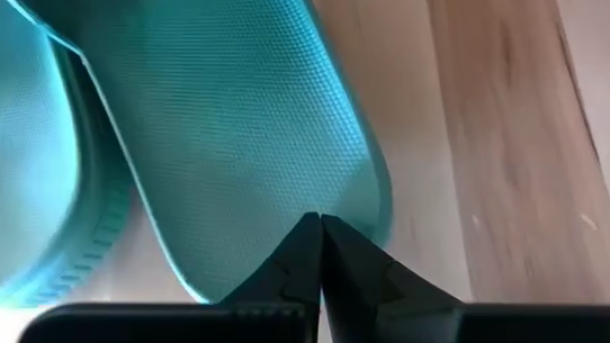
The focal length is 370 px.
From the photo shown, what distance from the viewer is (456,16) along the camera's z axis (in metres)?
0.143

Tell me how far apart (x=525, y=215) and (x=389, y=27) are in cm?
8.6

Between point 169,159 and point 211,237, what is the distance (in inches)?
1.32

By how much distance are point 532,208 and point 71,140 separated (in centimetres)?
16.4

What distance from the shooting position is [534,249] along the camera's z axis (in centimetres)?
11.8

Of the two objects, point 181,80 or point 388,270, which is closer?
point 388,270

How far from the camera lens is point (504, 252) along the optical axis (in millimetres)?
119

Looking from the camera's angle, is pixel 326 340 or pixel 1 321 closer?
pixel 326 340

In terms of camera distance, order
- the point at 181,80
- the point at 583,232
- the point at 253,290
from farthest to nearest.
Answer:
the point at 181,80 → the point at 583,232 → the point at 253,290

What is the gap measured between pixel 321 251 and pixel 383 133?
0.071 m

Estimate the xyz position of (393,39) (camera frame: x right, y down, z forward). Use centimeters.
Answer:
(3.5, -5.3, 14.7)

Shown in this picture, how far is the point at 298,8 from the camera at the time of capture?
0.132 metres

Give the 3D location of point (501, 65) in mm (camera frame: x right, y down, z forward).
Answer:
(72, -39, 135)

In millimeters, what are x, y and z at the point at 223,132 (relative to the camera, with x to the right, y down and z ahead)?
(-29, -14, 130)

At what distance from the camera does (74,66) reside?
0.144m

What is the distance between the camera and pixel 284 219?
4.65 inches

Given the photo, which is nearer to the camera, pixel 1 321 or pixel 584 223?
pixel 584 223

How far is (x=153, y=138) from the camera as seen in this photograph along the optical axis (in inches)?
5.27

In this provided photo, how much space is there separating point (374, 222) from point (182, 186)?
0.067 metres

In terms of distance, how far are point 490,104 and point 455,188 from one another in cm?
3.4

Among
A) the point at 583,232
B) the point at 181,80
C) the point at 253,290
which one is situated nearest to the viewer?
the point at 253,290

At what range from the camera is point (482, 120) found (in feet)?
0.431

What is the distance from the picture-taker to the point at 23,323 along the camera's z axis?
0.497 feet
